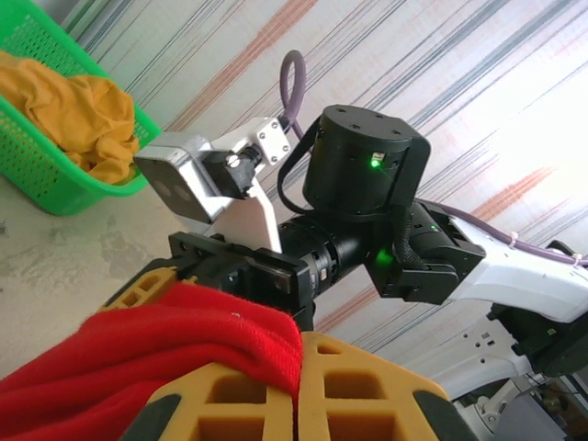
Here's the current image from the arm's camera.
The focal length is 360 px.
| distance camera to the spot at (63, 280) | 40.3 cm |
| distance camera to the spot at (223, 19) | 65.6 cm |
| distance camera to the spot at (367, 324) | 79.0 cm |
| distance camera to the spot at (326, 71) | 66.3 cm |
| distance camera to the spot at (36, 232) | 41.3 cm |
